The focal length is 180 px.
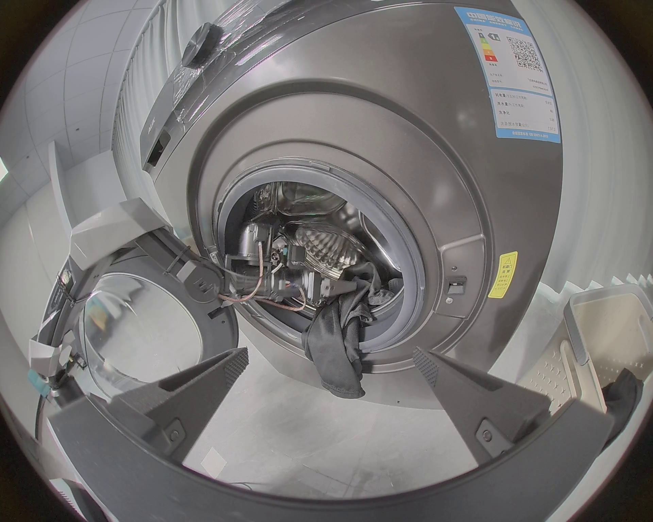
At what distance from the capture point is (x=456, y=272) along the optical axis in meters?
0.150

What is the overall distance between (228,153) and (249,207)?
103 millimetres

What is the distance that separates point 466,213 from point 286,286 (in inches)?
9.23

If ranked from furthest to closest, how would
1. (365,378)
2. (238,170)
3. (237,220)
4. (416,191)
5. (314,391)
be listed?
(314,391), (365,378), (237,220), (238,170), (416,191)

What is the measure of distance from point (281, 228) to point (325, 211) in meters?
0.179

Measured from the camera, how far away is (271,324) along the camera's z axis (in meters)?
0.370

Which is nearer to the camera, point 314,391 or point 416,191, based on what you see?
point 416,191

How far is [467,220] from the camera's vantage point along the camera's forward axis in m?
0.121

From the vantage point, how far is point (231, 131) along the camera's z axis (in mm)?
152

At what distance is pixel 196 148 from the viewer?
171 mm

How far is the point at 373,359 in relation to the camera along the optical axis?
0.967 ft

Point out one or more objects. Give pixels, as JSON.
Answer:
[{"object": "cream laundry basket", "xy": [613, 332]}, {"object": "garment", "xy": [337, 346]}, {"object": "dark cloth", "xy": [622, 394]}]

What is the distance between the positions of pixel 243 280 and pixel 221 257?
0.094 m

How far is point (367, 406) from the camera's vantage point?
41.5 centimetres

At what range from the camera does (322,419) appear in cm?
41.3

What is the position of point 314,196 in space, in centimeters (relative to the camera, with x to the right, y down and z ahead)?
(-3.3, -17.8, 47.1)

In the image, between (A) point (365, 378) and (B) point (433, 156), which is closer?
(B) point (433, 156)

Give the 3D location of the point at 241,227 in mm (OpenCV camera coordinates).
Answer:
(-142, -55, 275)
